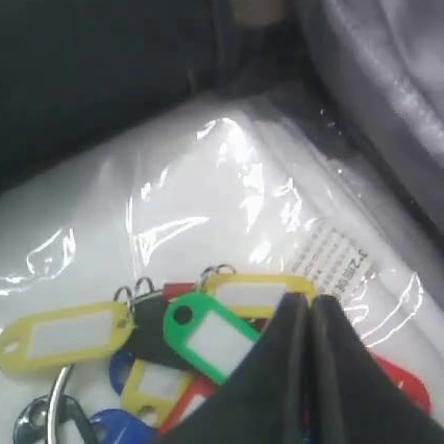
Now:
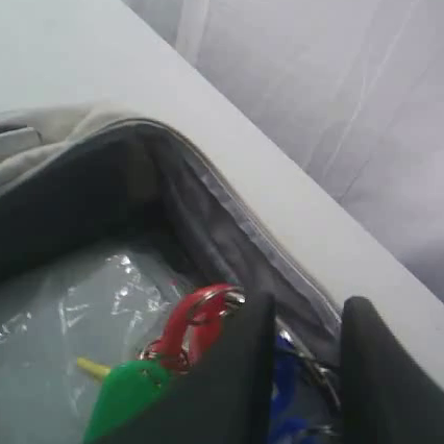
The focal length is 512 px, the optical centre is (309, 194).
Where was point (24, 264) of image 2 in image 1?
[51, 142]
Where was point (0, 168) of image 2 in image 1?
out of view
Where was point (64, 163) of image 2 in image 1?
out of view
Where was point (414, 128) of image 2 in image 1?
out of view
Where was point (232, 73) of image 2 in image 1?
out of view
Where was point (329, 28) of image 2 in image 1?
out of view
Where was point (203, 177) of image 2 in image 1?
out of view
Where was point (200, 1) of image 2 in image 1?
out of view
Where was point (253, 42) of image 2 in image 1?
out of view
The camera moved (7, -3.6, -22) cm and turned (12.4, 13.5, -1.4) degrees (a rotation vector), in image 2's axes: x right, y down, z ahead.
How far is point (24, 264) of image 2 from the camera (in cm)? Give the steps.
In image 1: (51, 142)
Lens distortion: small
Corrected for the turn = (51, 142) rotated by (-12.4, -13.5, 1.4) degrees = (-124, 245)
Disparity in x = -124 - 24 = -148 px
Pixels from centre = -124 - 309 = -433 px
Depth = (focal length * move right - pixels from centre * move ahead) / disparity = (512 * 7 - (-433) * (-22)) / (-148) = (3584 - 9526) / (-148) = -5942 / (-148) = 40.1 cm
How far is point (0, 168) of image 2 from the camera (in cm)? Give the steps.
In image 1: out of view, so can't triangulate
Estimated depth ~ 33.8 cm
